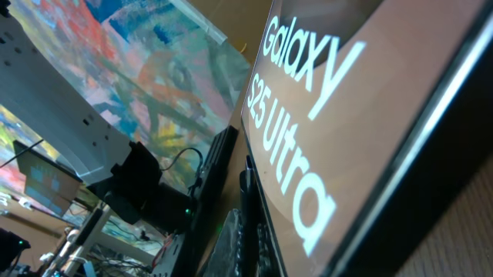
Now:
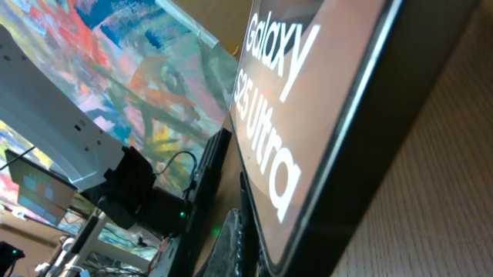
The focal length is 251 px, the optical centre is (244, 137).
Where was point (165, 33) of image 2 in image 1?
[173, 28]
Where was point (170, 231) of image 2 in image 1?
[175, 228]
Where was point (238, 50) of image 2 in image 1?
[247, 48]
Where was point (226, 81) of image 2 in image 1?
[233, 78]
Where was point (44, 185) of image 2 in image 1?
[50, 176]
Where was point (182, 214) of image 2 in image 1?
[187, 211]
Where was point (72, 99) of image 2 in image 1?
[80, 92]
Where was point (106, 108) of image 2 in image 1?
[113, 102]
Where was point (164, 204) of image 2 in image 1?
[170, 200]
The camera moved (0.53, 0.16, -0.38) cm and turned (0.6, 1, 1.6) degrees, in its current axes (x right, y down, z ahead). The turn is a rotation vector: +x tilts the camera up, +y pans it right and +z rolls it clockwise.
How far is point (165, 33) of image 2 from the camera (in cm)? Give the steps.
Match in image 1: (173, 28)
Lens distortion: small
Without the rotation = (173, 28) rotated by (-0.6, -1, -1.6) degrees = (166, 33)
Disparity in x = 166 - 165 = 1 px, too small to triangulate
Depth by eye: about 83.1 cm
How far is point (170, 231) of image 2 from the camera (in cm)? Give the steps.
Match in image 1: (175, 228)
Lens distortion: small
Without the rotation = (175, 228) rotated by (-0.6, -1, -1.6) degrees = (173, 233)
Disparity in x = 173 - 170 = 3 px, too small to triangulate
Depth by eye: about 37.7 cm
